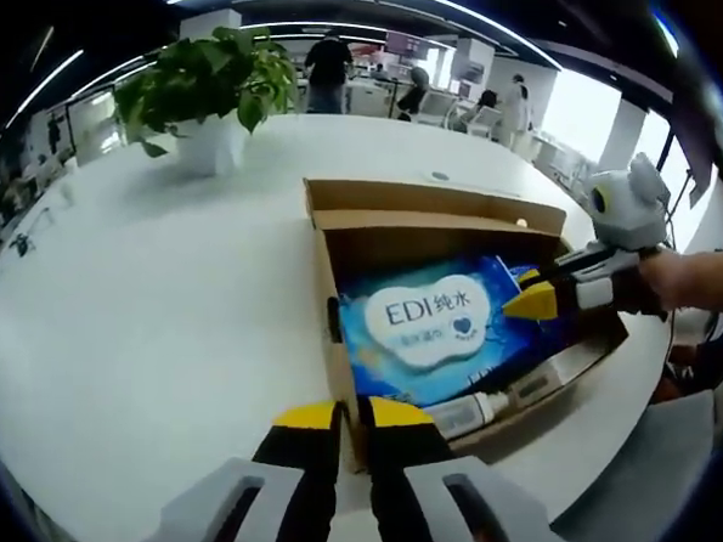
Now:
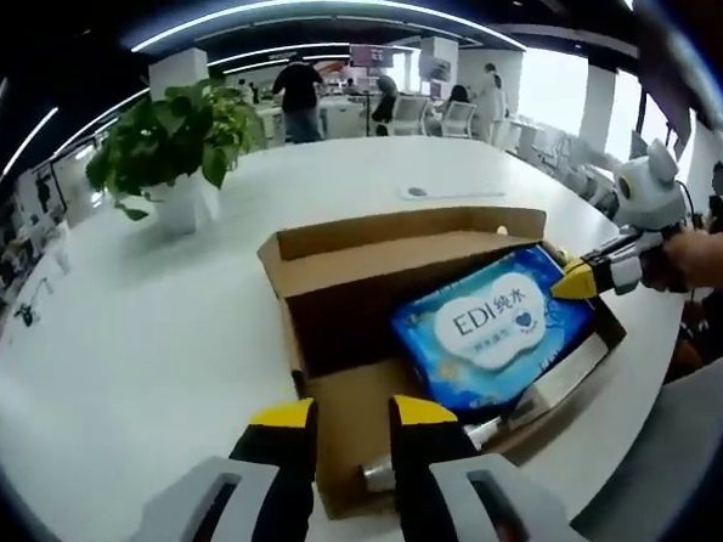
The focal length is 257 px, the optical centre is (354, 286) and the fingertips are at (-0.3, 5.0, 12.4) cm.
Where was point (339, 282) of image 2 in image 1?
[378, 225]
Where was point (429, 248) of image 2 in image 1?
[455, 222]
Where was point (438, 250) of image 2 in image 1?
[464, 225]
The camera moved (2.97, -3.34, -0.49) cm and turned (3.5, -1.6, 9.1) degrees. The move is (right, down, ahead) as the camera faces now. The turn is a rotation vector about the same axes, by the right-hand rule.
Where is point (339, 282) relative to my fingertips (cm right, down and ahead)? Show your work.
Match in image 1: (378, 225)
Lens distortion: small
Corrected for the turn = (378, 225) rotated by (-3.5, 1.6, -9.1) degrees = (376, 238)
Parallax in y = 238 − 282 = -44 px
Pixels from centre = 238 − 286 = -48 px
Depth = (focal length × move down − pixels from centre × move ahead) / parallax = (257 × (-3.34) − (-48) × (-0.49)) / (-44) = (-858.38 − 23.52) / (-44) = -881.9 / (-44) = 20.0 cm
Right of the camera = (x − centre x) × depth / focal length = (339 − 354) × 20.0 / 257 = -1.2 cm
Down from the camera = (y − centre y) × depth / focal length = (282 − 286) × 20.0 / 257 = -0.3 cm
Offset = (right, down, depth) − fingertips = (-1.2, -0.3, 20.0) − (-0.3, 5.0, 12.4) = (-0.9, -5.3, 7.6) cm
Between the fingers? no
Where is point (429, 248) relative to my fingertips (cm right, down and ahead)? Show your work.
Match in image 1: (455, 222)
Lens distortion: too large to triangulate
Estimated depth ≈ 27.0 cm
Right of the camera ≈ 8.2 cm
Down from the camera ≈ -4.1 cm
Offset = (right, down, depth) − fingertips = (8.2, -4.1, 27.0) − (-0.3, 5.0, 12.4) = (8.5, -9.1, 14.6) cm
Between the fingers? no
